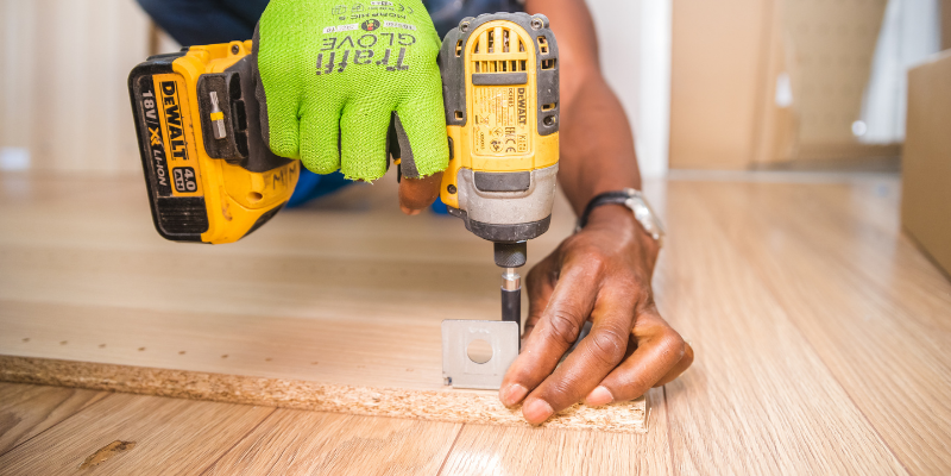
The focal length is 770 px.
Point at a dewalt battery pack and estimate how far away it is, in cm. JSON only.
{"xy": [207, 145], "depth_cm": 41.3}
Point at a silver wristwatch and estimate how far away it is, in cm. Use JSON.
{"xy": [634, 206], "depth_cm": 50.4}
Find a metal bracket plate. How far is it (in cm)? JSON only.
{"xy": [465, 364], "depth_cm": 41.0}
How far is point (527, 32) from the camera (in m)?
0.355
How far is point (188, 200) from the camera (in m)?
0.429
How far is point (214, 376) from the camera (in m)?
0.426
